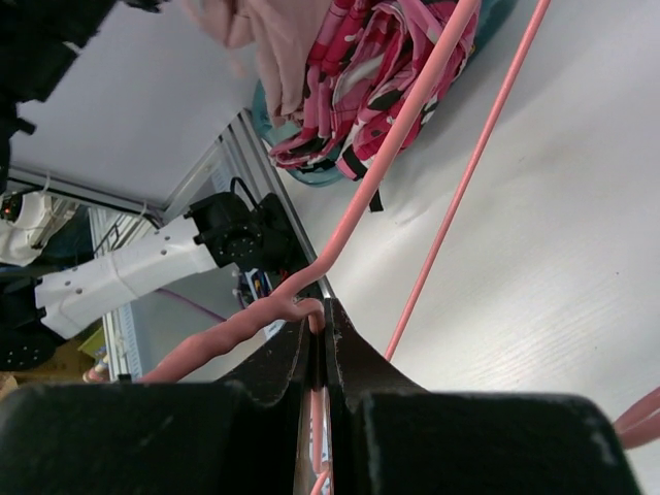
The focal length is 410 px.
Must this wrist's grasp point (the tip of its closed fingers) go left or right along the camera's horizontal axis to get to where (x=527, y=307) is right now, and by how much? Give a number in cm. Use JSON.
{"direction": "right", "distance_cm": 19.5}

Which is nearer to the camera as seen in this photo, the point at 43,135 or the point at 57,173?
the point at 43,135

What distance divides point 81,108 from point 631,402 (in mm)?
782

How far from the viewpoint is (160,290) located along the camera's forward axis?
0.82 m

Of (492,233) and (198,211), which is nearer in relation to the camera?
(492,233)

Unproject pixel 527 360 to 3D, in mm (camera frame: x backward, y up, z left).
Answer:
(-381, -104, -188)

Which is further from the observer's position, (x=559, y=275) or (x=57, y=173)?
(x=57, y=173)

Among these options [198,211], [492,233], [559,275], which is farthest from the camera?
[198,211]

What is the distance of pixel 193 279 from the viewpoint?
75.2cm

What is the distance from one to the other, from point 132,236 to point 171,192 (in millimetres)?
179

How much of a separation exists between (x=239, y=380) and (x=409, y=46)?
1.170ft

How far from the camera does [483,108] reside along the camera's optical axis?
0.46 m

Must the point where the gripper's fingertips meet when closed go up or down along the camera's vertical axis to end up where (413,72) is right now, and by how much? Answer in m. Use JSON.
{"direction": "up", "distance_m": 0.177}

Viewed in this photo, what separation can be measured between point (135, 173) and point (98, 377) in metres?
0.94

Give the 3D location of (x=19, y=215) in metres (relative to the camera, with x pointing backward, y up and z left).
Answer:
(-1.169, 0.105, 0.910)

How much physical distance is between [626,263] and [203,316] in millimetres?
612

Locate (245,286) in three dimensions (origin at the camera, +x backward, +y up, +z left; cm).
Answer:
(-64.8, -5.6, 13.4)

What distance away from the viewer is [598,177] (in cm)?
37.1

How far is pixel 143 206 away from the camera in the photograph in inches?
32.30

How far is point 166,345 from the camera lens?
76.6 cm

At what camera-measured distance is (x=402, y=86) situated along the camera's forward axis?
0.37 meters

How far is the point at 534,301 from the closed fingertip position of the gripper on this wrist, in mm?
313

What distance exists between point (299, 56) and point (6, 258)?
135.2 cm

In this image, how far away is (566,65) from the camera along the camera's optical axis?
40.7 centimetres

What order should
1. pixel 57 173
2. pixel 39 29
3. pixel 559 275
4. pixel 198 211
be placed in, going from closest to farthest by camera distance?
pixel 39 29, pixel 559 275, pixel 198 211, pixel 57 173

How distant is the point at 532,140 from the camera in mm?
415

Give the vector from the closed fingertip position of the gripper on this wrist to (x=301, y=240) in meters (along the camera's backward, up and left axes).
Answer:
(-0.442, 0.035, 0.038)
